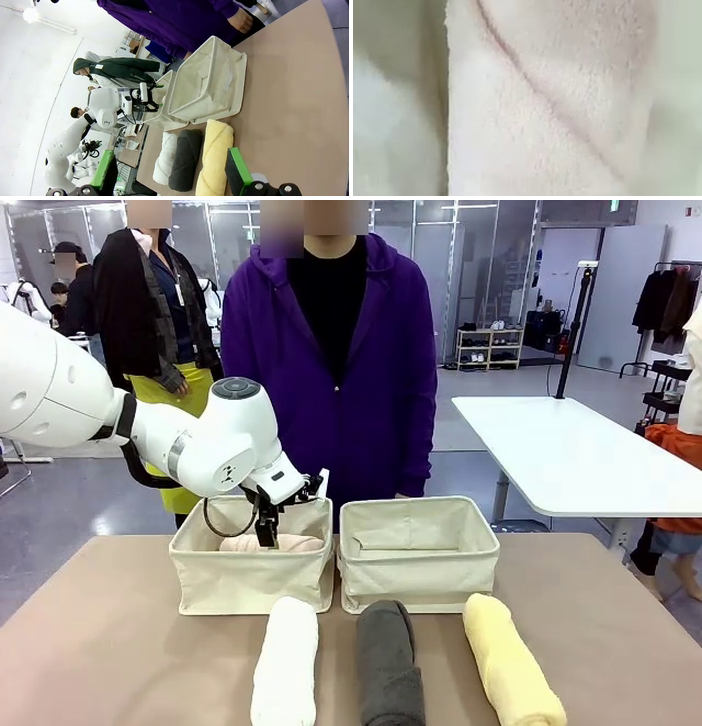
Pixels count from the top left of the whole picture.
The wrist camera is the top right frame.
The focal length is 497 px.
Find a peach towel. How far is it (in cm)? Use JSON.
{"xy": [545, 150], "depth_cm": 15.7}
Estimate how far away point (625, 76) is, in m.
0.150
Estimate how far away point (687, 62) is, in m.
0.200
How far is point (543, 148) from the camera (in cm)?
15.7
